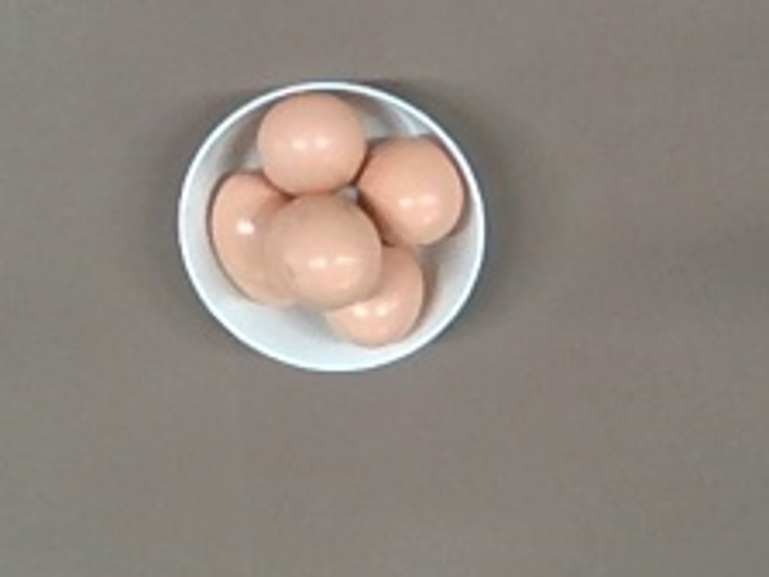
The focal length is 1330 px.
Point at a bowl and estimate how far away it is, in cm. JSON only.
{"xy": [290, 334], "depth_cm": 54.6}
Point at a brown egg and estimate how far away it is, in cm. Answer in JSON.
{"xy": [410, 187], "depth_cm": 51.2}
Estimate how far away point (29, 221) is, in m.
0.571
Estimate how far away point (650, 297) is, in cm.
57.8
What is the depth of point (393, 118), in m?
0.531
